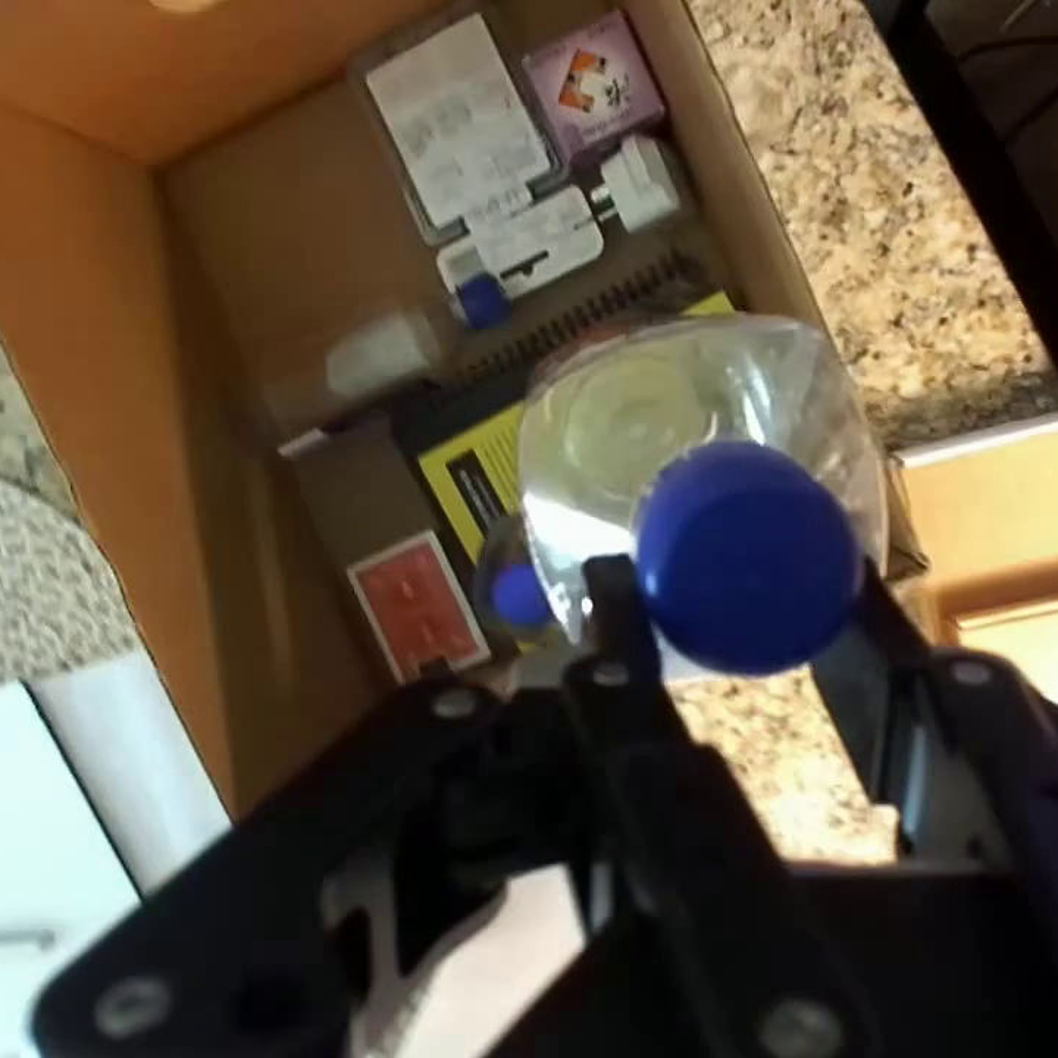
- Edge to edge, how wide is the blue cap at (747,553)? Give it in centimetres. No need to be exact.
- 3 cm
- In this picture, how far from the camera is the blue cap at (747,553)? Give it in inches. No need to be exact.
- 6 in
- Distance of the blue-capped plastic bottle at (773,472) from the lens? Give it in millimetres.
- 152 mm
